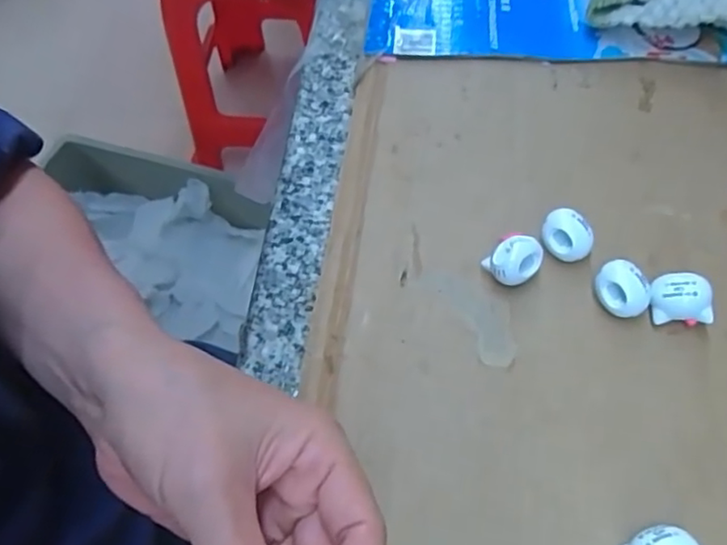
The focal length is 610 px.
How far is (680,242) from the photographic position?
30.0cm

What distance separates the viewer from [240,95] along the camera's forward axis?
54.72 inches

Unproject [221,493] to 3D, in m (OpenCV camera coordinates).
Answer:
(-0.043, 0.068, 0.197)

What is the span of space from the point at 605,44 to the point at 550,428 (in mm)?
243

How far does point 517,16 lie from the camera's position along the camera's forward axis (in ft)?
1.271

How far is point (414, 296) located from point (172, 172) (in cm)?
87.4

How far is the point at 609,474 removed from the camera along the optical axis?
0.248 m

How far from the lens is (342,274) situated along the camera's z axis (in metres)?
0.306

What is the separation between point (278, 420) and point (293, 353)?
2.97 inches

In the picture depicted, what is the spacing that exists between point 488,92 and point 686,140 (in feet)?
0.375

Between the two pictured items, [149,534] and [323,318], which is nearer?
[323,318]

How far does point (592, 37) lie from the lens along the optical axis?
369 millimetres

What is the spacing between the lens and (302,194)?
13.35 inches

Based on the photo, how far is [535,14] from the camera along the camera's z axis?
1.267ft

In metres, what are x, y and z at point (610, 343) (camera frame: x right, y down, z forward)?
(0.114, 0.032, 0.278)

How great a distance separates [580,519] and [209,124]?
1053mm

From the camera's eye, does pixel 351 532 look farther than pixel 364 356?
No

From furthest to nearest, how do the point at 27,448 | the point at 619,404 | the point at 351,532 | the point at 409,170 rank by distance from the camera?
the point at 409,170, the point at 27,448, the point at 619,404, the point at 351,532

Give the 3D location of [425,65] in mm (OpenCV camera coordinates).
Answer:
(39, -129, 371)

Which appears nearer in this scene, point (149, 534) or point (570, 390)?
point (570, 390)

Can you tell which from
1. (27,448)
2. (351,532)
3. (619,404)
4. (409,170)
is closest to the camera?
(351,532)

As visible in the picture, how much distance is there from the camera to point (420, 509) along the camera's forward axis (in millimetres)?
252

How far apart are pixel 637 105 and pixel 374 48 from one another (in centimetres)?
16.2
